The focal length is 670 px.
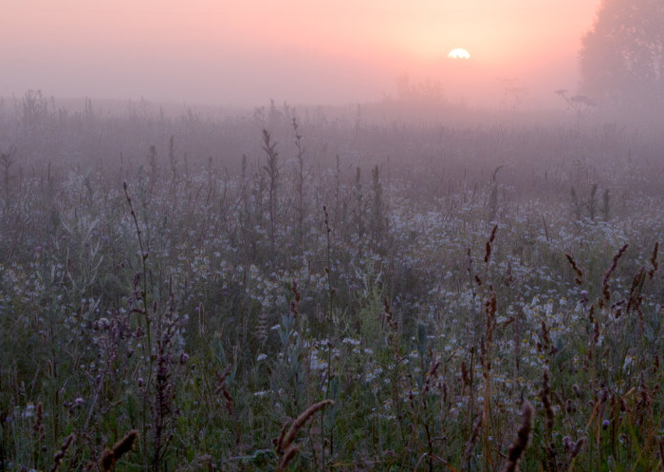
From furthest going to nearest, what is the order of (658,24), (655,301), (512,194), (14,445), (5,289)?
(658,24) → (512,194) → (655,301) → (5,289) → (14,445)

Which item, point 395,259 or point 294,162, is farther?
point 294,162

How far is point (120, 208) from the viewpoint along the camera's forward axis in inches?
248

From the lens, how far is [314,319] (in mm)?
5302

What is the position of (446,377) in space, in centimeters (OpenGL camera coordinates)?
(56, -69, -338)

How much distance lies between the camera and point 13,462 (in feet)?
8.34

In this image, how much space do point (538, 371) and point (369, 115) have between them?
23271 millimetres

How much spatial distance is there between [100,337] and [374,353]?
1546 millimetres

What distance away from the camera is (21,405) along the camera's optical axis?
11.7 feet

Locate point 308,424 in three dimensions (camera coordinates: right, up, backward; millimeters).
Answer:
(-91, -719, -2606)

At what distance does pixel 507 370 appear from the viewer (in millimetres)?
3885

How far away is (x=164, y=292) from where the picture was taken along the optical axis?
4.63m

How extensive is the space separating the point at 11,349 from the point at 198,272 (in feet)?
5.71

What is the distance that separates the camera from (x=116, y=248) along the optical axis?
19.9 feet

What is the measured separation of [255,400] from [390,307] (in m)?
1.01

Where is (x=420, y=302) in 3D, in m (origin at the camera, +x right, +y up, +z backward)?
(0.72, -0.54, -5.62)

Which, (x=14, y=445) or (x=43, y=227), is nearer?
(x=14, y=445)

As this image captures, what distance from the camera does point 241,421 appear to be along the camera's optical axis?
3.34 m

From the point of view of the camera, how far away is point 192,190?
989cm

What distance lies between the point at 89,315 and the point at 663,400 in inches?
133

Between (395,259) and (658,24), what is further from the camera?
(658,24)

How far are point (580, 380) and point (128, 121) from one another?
16866 mm

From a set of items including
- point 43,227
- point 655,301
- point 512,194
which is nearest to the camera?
point 655,301
